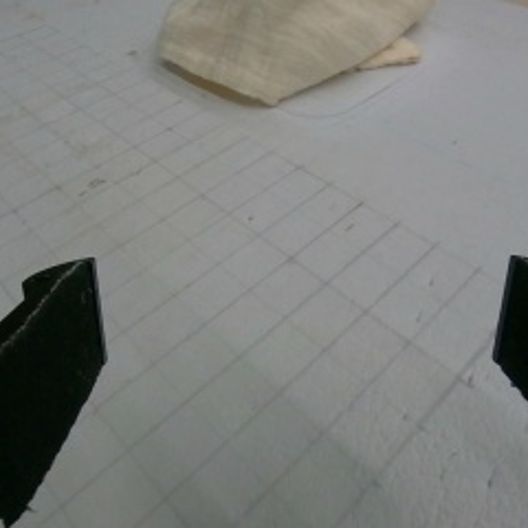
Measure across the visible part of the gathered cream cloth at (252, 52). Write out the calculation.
Actual size ≈ 16.6 cm
Endpoints: (161, 52), (419, 52)
Apparent size = 419 - 161 = 258 px
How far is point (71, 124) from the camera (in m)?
0.279
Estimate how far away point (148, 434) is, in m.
0.153
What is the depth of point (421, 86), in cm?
28.8
